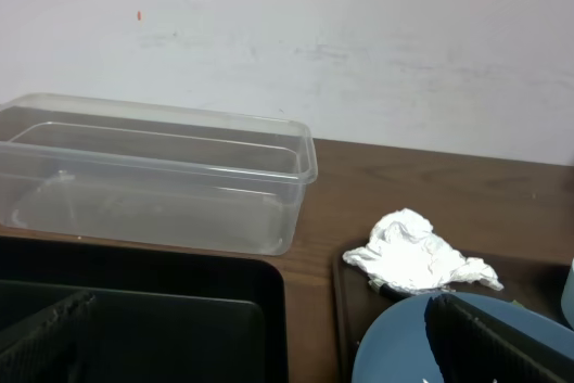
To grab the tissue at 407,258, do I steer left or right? right
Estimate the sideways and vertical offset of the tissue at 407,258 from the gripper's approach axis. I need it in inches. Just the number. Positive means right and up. 5.2, -5.0
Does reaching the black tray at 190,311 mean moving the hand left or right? left
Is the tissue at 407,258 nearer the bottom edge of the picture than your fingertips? no
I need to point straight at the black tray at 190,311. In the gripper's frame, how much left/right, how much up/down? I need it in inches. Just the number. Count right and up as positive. -2.3, -5.6
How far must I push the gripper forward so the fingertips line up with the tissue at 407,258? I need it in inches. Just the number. 7.5
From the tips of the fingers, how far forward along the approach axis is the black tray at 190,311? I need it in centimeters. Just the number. 14.1
